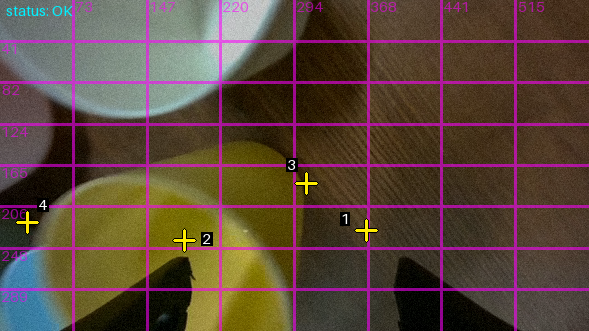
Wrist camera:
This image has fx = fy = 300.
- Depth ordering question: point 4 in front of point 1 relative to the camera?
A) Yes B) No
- B)
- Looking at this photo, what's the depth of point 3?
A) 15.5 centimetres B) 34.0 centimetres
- A)
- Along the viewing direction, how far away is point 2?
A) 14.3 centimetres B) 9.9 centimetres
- A)
